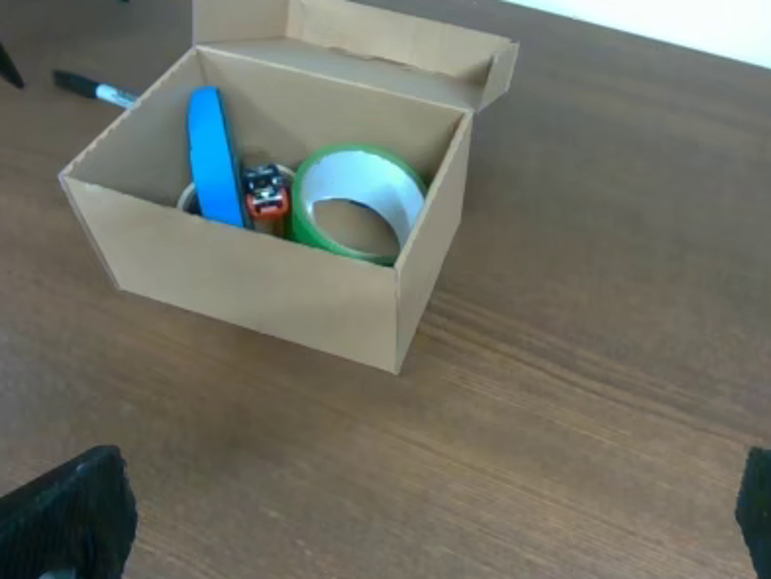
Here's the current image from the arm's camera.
Query: Which of the gripper's sides, left or right, faces the tape roll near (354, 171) from the wrist camera's view?
Result: left
Query: Suppose a hand presses on the camera-view right side of the tape roll and shoves it sideways; will the tape roll go away from the gripper or toward the gripper?
Result: away from the gripper
